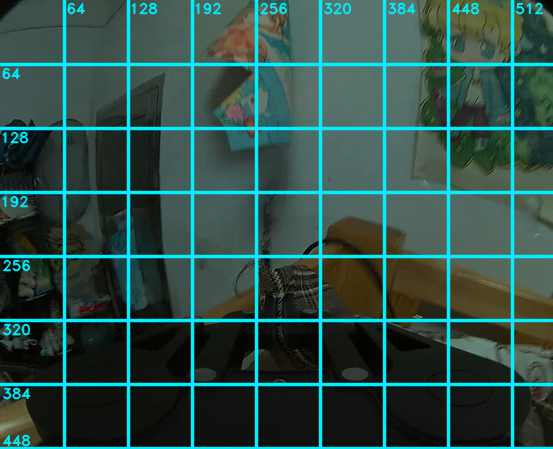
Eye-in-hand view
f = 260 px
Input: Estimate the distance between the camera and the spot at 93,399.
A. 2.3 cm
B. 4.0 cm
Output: B.
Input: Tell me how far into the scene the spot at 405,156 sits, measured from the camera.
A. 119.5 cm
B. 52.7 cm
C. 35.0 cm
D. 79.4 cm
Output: C.
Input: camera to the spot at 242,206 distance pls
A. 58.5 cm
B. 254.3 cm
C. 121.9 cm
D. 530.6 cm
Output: A.
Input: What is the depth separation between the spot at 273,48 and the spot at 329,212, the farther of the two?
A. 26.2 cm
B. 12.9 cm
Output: B.
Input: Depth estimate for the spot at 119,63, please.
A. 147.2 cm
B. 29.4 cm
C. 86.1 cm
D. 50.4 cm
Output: C.
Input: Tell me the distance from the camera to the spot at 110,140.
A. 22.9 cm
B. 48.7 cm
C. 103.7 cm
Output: C.
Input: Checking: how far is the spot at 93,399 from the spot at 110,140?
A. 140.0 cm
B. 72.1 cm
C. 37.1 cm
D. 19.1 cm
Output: A.
